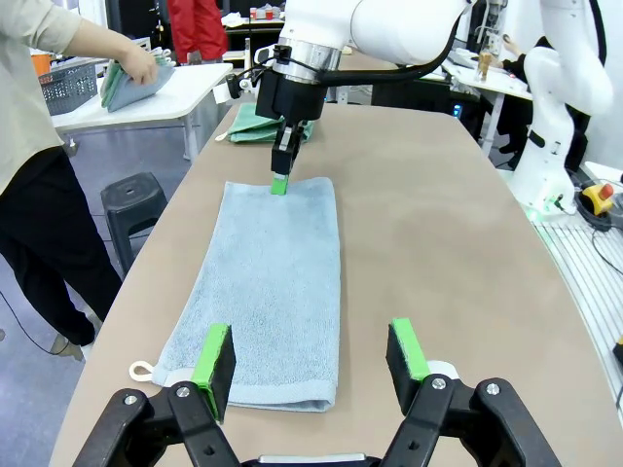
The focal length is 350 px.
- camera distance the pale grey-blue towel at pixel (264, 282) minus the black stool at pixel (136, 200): -0.9 meters
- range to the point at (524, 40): 2.5 meters
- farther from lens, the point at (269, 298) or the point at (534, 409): the point at (269, 298)
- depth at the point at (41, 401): 1.0 meters
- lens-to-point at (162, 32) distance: 3.3 meters
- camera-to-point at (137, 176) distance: 1.5 meters
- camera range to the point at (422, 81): 1.7 meters
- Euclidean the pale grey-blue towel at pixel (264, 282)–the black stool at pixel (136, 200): 1.2 meters
